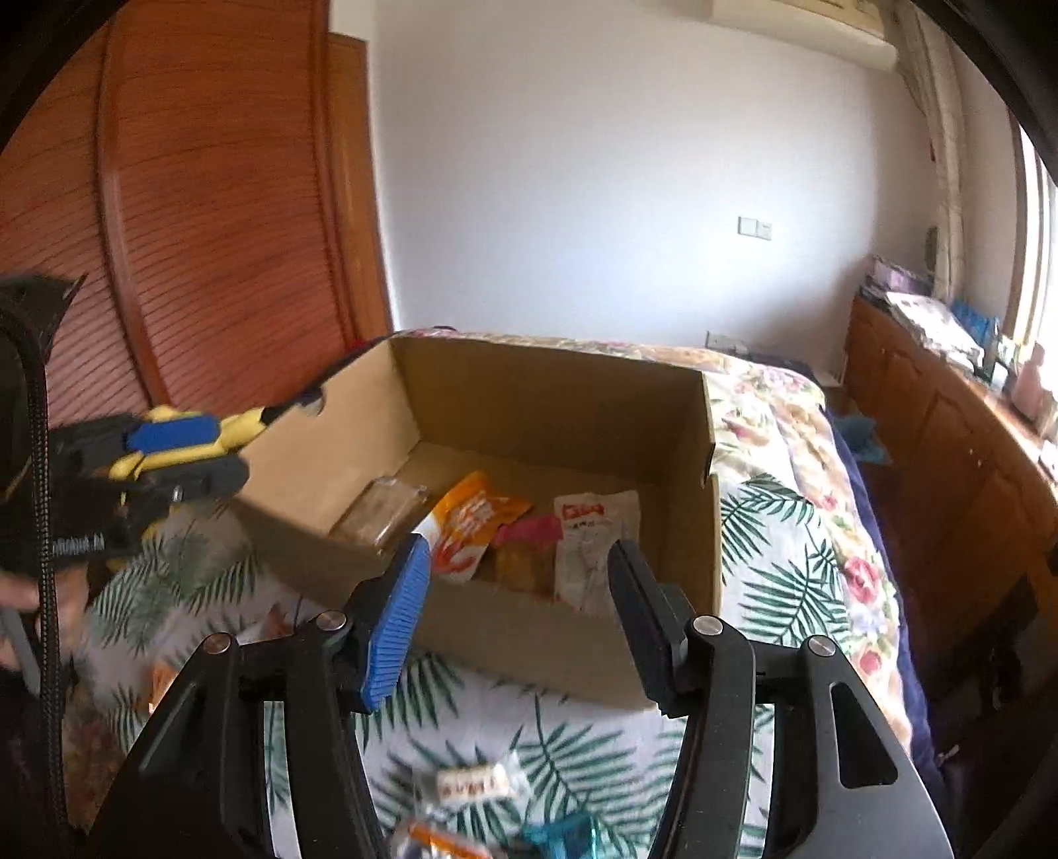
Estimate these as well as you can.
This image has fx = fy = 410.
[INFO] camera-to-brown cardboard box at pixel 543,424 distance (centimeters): 39
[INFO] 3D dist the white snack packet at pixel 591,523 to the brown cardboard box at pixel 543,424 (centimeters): 11
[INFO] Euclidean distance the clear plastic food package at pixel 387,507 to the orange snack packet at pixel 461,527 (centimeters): 7
